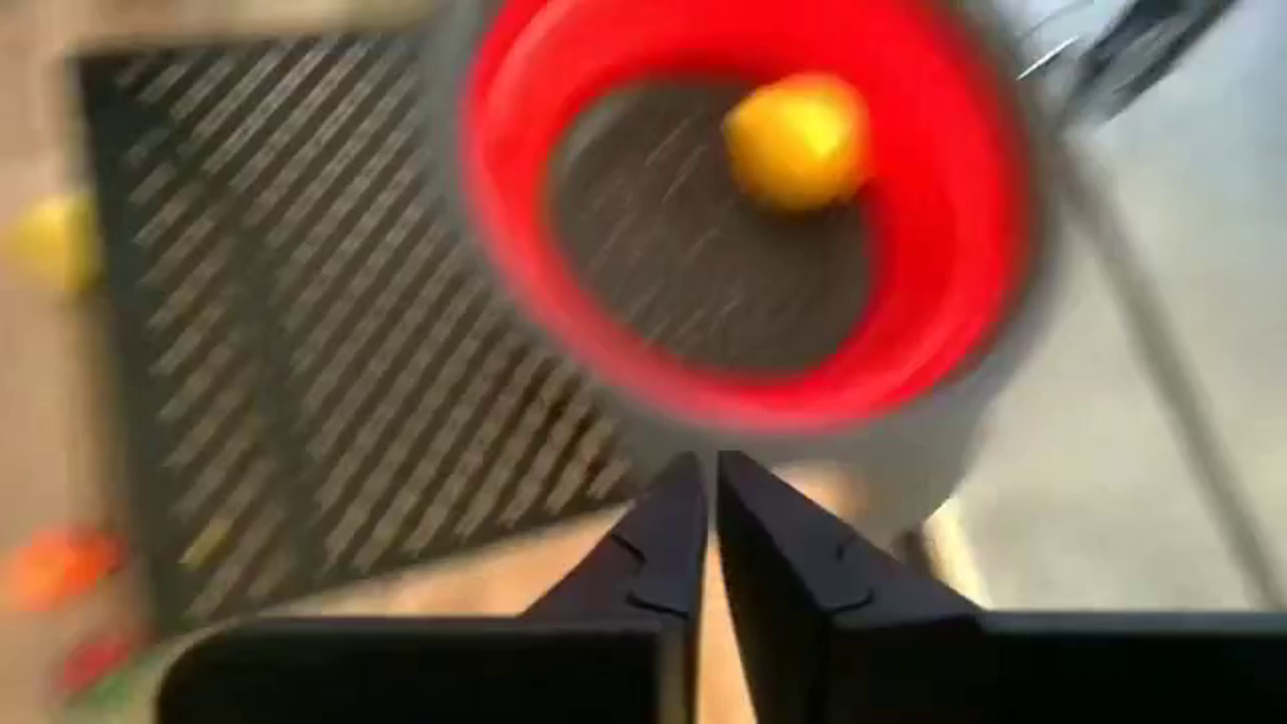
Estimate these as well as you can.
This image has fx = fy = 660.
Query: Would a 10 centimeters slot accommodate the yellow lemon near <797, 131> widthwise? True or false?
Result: true
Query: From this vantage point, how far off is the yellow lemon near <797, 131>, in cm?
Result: 24.0 centimeters
